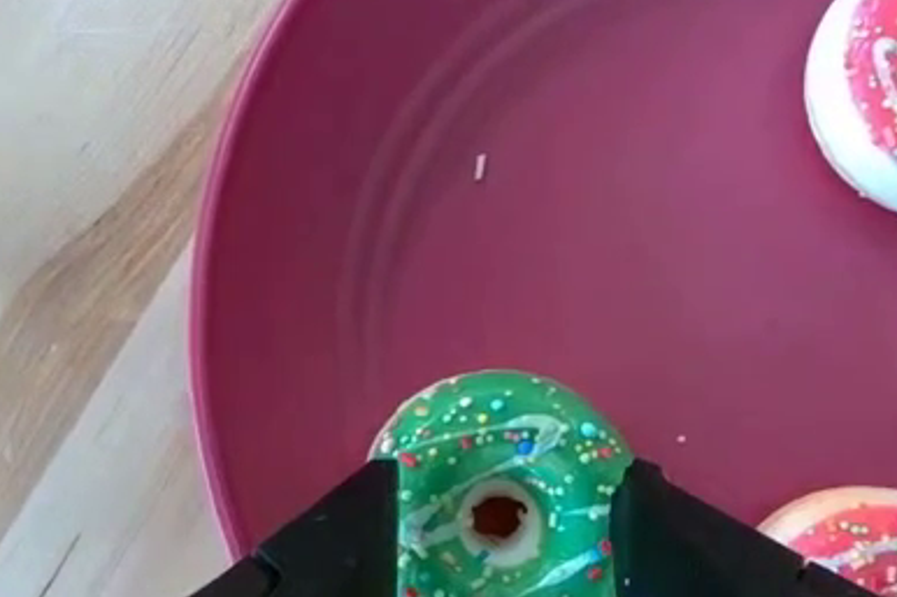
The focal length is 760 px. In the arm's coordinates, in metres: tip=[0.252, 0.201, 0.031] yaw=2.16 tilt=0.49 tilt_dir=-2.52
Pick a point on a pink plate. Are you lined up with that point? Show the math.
Pink plate: at (658, 263)
Spot straight below the gripper: (515, 501)
Gap right in the picture ~ 0.028 m
Gap up in the picture ~ 0.042 m
Picture right, in the arm's axes = (cos(yaw), sin(yaw)) = (cos(2.16), sin(2.16)) = (-0.556, 0.831)
Picture up, in the arm's axes = (-sin(yaw), cos(yaw)) = (-0.831, -0.556)
Move = gap right * picture right + gap up * picture up = 0.028 * (-0.556, 0.831) + 0.042 * (-0.831, -0.556) = (-0.050, 0.000) m
New position = tip + move = (0.252, 0.201) + (-0.050, 0.000) = (0.202, 0.201) m
Length of the move = sqrt((-0.050)**2 + 0.000**2) = 0.050 m
Lined up (within 0.02 m)? 0.050 >= 0.02, so no
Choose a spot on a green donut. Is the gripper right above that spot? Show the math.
Green donut: at (514, 458)
Spot straight below the gripper: (515, 501)
Gap right in the picture ~ 0.000 m
Gap up in the picture ~ 0.006 m
Picture right, in the arm's axes = (cos(yaw), sin(yaw)) = (cos(2.16), sin(2.16)) = (-0.556, 0.831)
Picture up, in the arm's axes = (-sin(yaw), cos(yaw)) = (-0.831, -0.556)
Move = gap right * picture right + gap up * picture up = 0.000 * (-0.556, 0.831) + 0.006 * (-0.831, -0.556) = (-0.005, -0.003) m
New position = tip + move = (0.252, 0.201) + (-0.005, -0.003) = (0.247, 0.198) m
Length of the move = sqrt((-0.005)**2 + (-0.003)**2) = 0.006 m
Lined up (within 0.02 m)? 0.006 < 0.02, so yes
